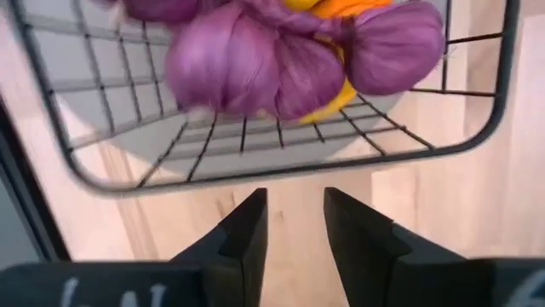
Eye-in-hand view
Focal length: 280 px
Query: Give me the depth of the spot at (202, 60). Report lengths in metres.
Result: 0.120
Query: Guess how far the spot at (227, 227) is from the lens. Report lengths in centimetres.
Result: 6.9
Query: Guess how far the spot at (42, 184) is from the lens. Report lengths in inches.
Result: 10.9
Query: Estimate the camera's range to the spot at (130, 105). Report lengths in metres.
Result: 0.259
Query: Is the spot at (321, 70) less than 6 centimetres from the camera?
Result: No.
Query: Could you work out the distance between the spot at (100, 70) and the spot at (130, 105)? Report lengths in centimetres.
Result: 3.9
